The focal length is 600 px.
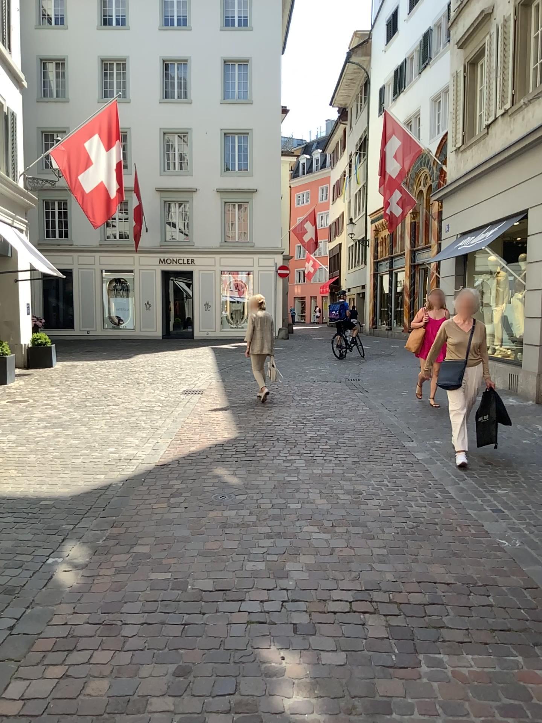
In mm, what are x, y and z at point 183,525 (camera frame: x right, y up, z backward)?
(-598, -1118, -4055)

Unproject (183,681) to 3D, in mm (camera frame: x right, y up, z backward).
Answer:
(-358, -1296, -2428)

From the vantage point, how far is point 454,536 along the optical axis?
12.9 feet

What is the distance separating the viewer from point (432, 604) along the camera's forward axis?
3.05 meters

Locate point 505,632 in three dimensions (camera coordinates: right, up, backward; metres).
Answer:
(1.09, -1.28, -2.81)

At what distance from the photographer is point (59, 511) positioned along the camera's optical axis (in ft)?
14.3

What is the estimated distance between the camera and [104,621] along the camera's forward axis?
9.46ft

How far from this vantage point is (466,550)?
3.73 m

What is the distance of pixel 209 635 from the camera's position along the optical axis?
108 inches

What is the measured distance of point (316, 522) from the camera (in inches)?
161

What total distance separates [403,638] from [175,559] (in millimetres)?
1422

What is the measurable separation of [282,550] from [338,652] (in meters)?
1.06

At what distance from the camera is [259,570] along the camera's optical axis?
133 inches

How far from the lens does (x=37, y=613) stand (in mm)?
2982
